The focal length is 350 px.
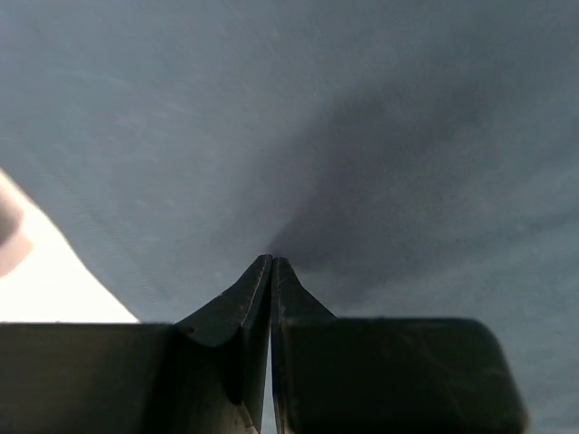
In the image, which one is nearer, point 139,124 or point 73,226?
point 139,124

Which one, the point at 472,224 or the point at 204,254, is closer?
the point at 472,224

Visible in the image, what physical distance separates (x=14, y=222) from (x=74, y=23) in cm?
10.7

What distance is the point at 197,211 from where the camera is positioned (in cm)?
15.1

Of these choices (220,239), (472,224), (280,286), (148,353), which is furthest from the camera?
(220,239)

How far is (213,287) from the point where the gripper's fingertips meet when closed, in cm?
3.7

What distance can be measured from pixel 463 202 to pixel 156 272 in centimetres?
13.8

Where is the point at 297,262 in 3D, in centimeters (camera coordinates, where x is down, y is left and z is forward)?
(1.7, -0.5, 15.2)

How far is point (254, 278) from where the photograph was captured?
0.114 meters

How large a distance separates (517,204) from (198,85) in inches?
4.77

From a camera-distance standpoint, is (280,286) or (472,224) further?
(472,224)

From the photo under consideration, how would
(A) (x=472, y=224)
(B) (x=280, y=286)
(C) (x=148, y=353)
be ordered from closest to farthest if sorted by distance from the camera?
1. (C) (x=148, y=353)
2. (B) (x=280, y=286)
3. (A) (x=472, y=224)

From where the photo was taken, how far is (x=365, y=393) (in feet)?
0.102

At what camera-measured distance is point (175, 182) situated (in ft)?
0.483

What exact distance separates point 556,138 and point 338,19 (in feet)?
0.258

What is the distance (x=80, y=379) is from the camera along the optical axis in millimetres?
31

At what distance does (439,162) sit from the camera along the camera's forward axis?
12.1 cm

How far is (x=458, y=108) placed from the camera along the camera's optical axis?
0.370 feet

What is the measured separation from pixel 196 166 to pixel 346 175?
6.0 cm

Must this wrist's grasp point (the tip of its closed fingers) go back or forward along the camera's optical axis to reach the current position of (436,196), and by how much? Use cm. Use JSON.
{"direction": "back", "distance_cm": 2.2}

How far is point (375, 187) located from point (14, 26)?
0.488 ft

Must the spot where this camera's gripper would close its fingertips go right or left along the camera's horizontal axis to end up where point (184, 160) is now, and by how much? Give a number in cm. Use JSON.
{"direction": "left", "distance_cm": 3.6}

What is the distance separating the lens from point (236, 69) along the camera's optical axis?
0.123 metres

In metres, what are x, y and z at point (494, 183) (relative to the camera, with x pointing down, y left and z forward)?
(-0.013, -0.072, 0.121)

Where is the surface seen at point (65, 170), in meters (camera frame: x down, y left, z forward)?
(-0.023, 0.099, 0.156)

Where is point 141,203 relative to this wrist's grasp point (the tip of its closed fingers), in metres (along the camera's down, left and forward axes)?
(-0.025, 0.058, 0.006)

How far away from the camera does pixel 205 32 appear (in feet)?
0.393
